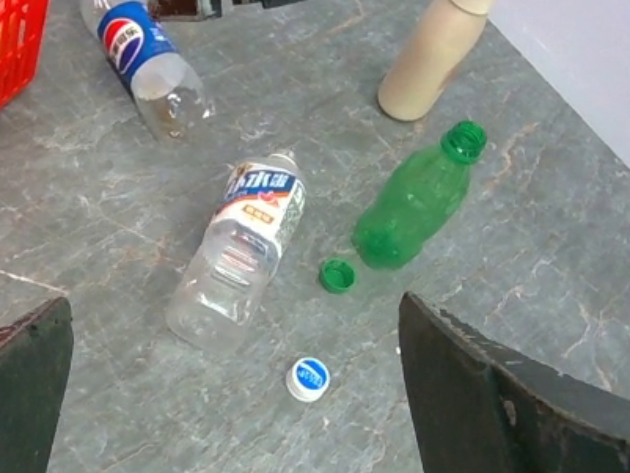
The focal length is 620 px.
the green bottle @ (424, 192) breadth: 5.8 cm
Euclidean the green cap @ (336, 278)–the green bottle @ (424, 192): 11.0 cm
